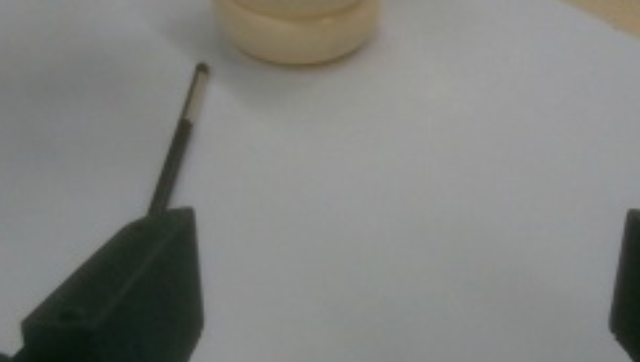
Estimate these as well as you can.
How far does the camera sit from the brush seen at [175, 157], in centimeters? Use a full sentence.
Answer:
The camera sees the brush seen at [175, 157] at a depth of 28.9 cm.
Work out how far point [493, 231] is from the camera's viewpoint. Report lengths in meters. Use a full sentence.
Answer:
In camera coordinates, point [493, 231] has a depth of 0.266 m.
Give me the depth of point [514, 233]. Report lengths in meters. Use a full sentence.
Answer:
From the lens, point [514, 233] is about 0.265 m away.
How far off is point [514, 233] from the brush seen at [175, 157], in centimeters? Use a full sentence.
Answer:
Taking depth into account, the brush seen at [175, 157] and point [514, 233] are 16.8 cm apart.
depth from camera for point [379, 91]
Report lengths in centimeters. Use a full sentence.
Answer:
Point [379, 91] is at a depth of 33.4 cm.
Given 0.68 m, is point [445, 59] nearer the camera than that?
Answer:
Yep.
